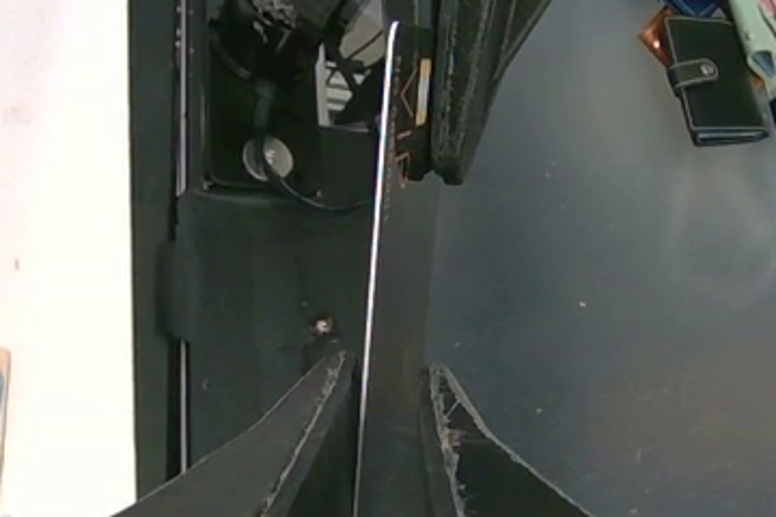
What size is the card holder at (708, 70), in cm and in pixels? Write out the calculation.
Real span ≈ 10.8 cm
Edges: (690, 17), (730, 142)
Span in pixels = √((730 - 690)² + (142 - 17)²) = 131 px
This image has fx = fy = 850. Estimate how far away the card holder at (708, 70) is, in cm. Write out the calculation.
Depth = focal length · real span / span in pixels = 850 · 10.8 / 131 = 70.1 cm
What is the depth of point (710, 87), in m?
0.672
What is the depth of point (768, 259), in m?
0.677
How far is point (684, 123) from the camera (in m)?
0.688
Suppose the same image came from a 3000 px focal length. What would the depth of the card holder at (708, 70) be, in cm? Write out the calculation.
Depth = focal length · real span / span in pixels = 3000 · 10.8 / 131 = 247.3 cm
